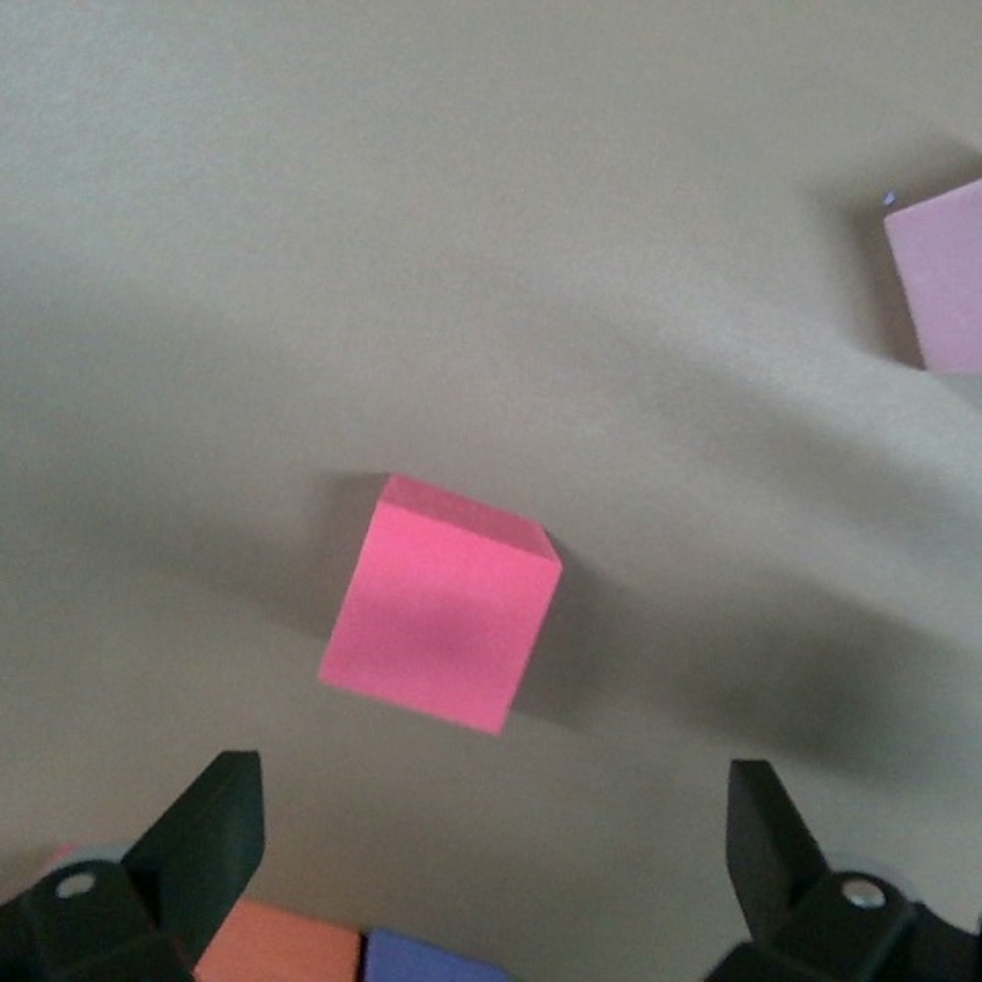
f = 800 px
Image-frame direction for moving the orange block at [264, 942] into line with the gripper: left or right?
right
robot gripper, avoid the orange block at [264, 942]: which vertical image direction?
up
